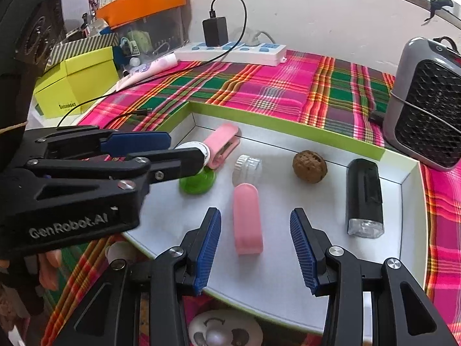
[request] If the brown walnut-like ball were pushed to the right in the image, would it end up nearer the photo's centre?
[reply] no
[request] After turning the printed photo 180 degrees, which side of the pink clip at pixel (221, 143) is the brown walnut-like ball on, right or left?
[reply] left
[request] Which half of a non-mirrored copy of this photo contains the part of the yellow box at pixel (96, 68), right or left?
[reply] left
